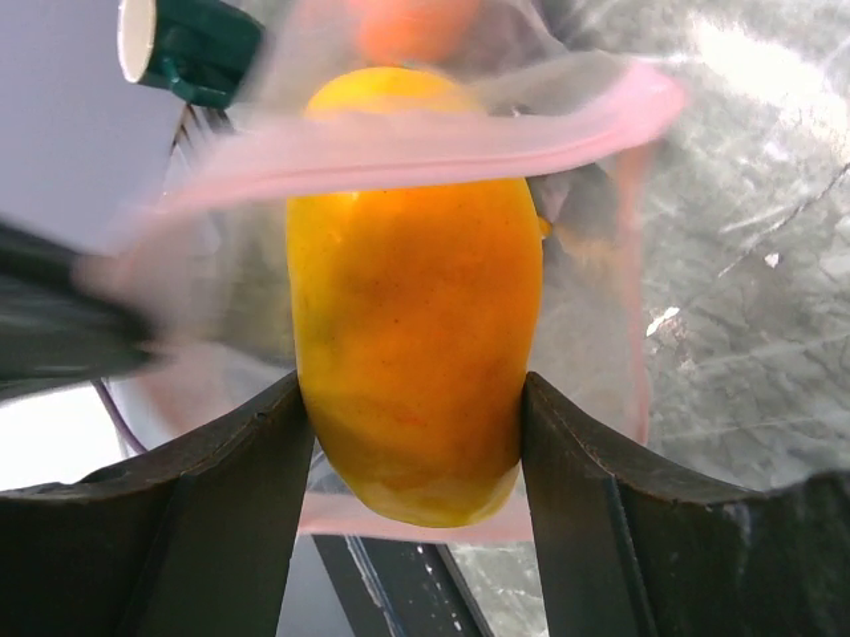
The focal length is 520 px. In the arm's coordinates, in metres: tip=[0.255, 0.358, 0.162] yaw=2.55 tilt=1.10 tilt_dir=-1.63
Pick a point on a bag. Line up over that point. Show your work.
Bag: pixel (591, 354)
Spot straight below the gripper: (635, 354)
Gap right in the picture ≈ -0.023 m
Gap up in the picture ≈ -0.002 m
Picture right, in the arm's axes = (cos(yaw), sin(yaw)) = (cos(2.55), sin(2.55)) = (-0.830, 0.558)
Picture up, in the arm's axes = (-sin(yaw), cos(yaw)) = (-0.558, -0.830)
Move = gap right · picture right + gap up · picture up = -0.023 · (-0.830, 0.558) + (-0.002) · (-0.558, -0.830) = (0.020, -0.011) m
New position = tip + move = (0.255, 0.358) + (0.020, -0.011) = (0.275, 0.347) m
Distance to move = √(0.020² + (-0.011)²) = 0.023 m
Lined up to begin with (within 0.02 m)? 0.023 ≥ 0.02, so no
